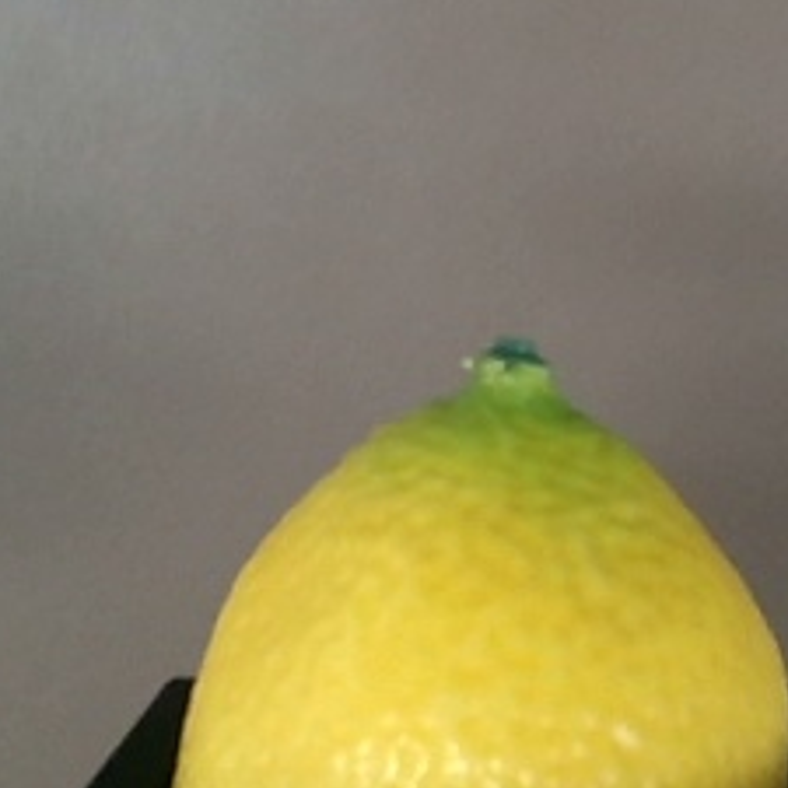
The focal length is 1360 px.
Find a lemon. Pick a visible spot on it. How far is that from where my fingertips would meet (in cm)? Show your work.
Where the fingertips would meet: at (496, 784), depth ≈ 16.4 cm
Lemon: at (481, 772), depth ≈ 11.5 cm
Forward = object depth - fingertip depth = 11.5 - 16.4 = -4.9 cm
Right of the fingertips ≈ 0.2 cm
Down from the fingertips ≈ -2.0 cm
Total distance = √(forward² + right² + down²) = √((-4.9)² + 0.2² + (-2.0)²) = 5.3 cm
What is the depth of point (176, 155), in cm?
34.4
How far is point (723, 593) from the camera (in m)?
0.14
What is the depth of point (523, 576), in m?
0.13
